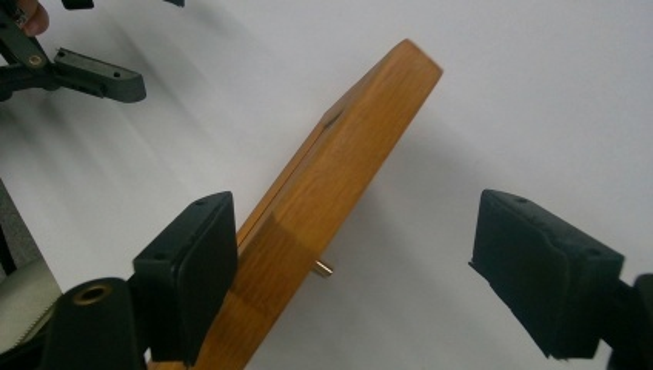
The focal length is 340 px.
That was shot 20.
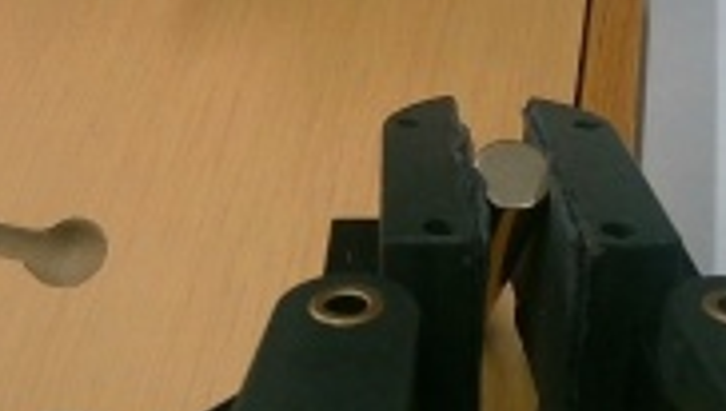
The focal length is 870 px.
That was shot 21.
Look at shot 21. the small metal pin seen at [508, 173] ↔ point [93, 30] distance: 3.4 inches
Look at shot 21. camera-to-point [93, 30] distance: 5.9 inches
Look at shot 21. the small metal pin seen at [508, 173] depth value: 3.7 inches
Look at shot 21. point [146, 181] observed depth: 5.1 inches
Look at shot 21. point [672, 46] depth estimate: 6.3 inches
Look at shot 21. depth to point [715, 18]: 6.2 inches
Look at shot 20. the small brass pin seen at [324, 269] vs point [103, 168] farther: point [103, 168]
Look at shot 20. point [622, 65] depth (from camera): 9.3 inches
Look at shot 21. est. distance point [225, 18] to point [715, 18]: 3.5 inches
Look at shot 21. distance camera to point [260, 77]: 5.6 inches
